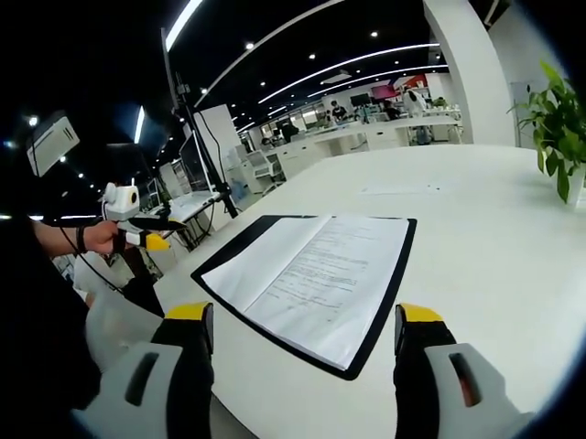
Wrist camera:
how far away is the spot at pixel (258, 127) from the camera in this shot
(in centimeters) About 522.7 cm from the camera.
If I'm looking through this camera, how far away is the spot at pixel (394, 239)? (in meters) Estimated at 0.317 m.
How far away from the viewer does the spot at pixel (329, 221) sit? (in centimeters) It's 44.8 cm away.
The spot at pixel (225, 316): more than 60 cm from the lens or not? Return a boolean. false
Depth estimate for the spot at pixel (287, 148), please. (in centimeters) 292.4 cm from the camera.
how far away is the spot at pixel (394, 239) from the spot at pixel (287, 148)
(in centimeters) I get 290.5 cm.
